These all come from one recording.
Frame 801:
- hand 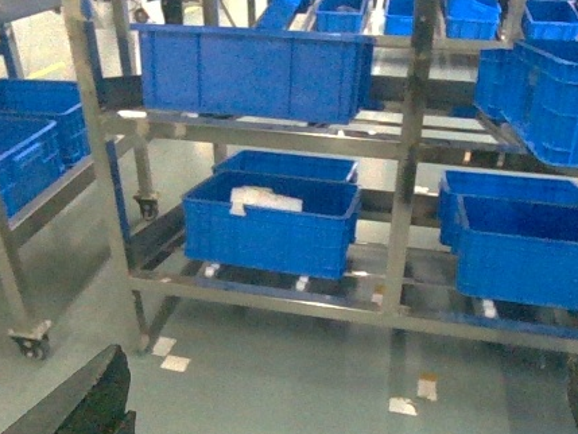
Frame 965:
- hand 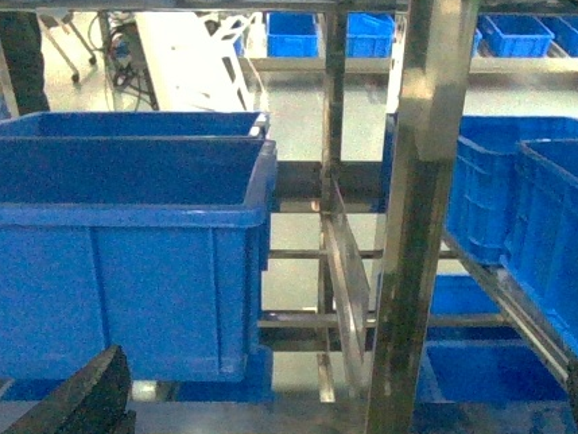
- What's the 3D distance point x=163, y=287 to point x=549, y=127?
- Roughly 0.92 meters
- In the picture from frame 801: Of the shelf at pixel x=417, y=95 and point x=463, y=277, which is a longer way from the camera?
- Point x=463, y=277
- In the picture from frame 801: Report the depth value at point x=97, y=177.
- Roughly 1.22 meters
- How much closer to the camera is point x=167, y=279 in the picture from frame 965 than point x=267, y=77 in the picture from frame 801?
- 0.62 meters
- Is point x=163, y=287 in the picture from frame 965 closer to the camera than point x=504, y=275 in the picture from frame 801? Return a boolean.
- True
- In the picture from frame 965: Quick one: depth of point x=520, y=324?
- Roughly 0.65 meters
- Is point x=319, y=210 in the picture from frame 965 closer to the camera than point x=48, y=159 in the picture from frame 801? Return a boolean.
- True
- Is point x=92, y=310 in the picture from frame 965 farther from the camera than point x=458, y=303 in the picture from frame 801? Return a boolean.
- False
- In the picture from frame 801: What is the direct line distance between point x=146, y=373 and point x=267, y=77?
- Roughly 0.83 meters
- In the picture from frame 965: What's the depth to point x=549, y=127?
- Roughly 1.09 meters
